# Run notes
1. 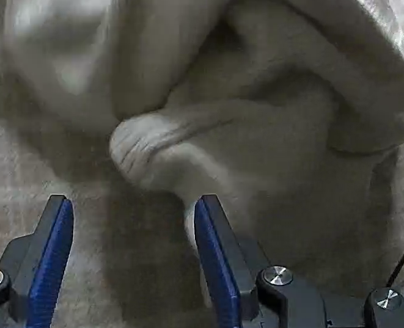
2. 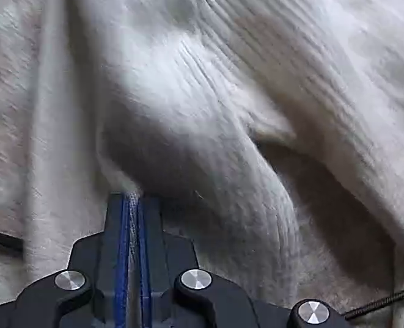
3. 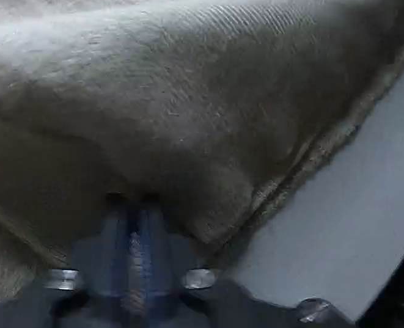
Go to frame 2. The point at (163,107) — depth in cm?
10.7 centimetres.
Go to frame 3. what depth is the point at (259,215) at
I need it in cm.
13.5 centimetres.
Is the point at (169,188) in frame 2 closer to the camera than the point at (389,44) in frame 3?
Yes.
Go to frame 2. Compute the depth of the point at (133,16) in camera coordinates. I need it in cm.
11.5 centimetres.
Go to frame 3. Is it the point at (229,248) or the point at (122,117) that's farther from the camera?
The point at (229,248).
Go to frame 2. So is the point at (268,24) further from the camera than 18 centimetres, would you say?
No.
